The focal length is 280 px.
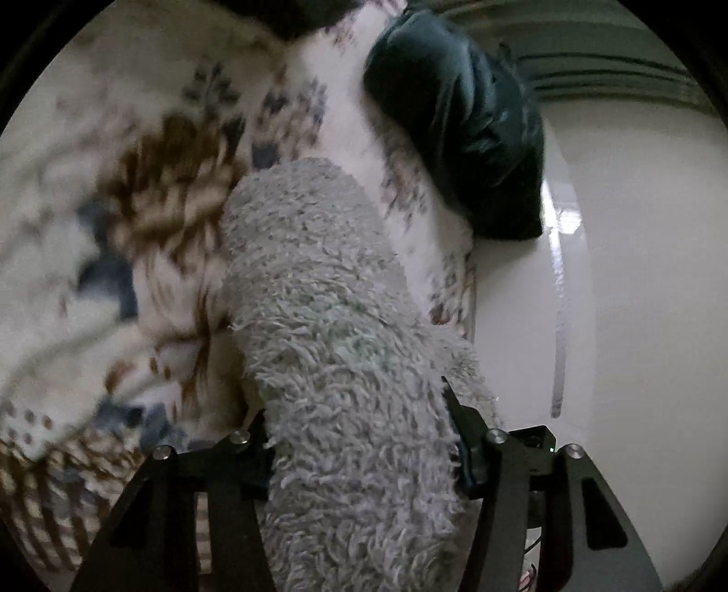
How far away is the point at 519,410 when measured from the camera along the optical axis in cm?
78.8

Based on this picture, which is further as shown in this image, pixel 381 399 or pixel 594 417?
pixel 594 417

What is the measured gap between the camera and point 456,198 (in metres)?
0.661

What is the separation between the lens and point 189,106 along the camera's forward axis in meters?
0.160

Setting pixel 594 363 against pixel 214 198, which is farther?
pixel 594 363

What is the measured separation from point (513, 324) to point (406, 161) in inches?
26.52

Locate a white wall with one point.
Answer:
[637, 273]

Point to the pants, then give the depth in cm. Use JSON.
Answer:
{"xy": [328, 319], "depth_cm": 9.5}

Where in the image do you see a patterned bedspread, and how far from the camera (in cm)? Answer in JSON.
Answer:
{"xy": [150, 196], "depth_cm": 15.1}

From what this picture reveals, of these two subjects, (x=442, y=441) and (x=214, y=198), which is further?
(x=214, y=198)

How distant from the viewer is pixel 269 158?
24.9cm

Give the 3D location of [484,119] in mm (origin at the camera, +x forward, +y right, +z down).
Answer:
(492, 272, -448)

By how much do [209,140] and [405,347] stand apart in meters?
0.253

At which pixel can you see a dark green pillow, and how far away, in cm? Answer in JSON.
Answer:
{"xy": [473, 119], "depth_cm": 48.3}

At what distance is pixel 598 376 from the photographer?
68.5 cm

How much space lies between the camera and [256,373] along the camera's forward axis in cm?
9.1

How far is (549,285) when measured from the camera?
33.59 inches

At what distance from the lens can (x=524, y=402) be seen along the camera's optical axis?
2.584ft

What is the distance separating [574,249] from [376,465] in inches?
45.20

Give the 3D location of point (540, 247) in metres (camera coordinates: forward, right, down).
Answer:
(0.906, 0.671, -0.242)

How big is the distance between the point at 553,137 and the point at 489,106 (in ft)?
3.098
